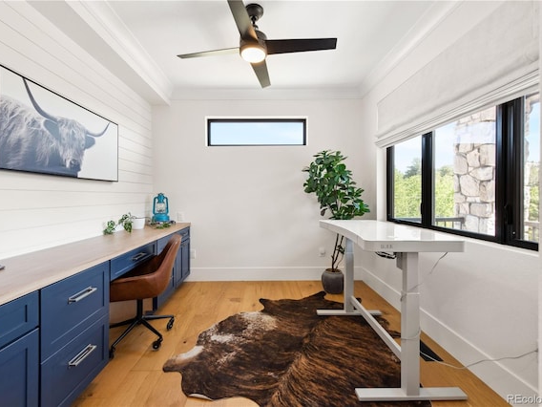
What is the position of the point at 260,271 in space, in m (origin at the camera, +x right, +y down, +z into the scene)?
(-0.16, 0.98, 3.61)

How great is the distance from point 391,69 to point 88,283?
3.40 metres

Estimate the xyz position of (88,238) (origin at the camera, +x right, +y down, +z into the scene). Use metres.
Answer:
(-1.66, 0.31, 2.22)

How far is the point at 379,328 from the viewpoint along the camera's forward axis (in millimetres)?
1886

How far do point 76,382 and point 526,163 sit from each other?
2946mm

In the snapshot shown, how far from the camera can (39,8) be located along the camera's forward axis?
1.71 meters

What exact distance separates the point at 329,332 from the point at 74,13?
3.23m

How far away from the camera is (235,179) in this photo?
360 cm

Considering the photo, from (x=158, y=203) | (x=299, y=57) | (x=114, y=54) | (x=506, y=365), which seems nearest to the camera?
(x=506, y=365)

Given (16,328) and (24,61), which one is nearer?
(16,328)

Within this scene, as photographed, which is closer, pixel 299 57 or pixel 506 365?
pixel 506 365

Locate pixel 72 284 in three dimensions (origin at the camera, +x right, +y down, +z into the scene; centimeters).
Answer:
(-108, 44, 134)

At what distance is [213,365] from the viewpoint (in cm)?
183

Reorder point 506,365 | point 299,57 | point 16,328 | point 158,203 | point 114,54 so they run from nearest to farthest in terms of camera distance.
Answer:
point 16,328, point 506,365, point 114,54, point 299,57, point 158,203

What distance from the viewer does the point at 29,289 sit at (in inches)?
42.2

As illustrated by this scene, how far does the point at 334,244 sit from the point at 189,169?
7.65 feet

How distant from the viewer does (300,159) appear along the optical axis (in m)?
3.62

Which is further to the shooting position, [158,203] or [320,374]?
[158,203]

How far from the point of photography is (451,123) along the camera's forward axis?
2.21 m

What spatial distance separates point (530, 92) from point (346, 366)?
2.04 m

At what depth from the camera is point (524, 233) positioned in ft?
5.28

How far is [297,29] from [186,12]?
3.17ft

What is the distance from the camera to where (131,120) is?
2984 mm
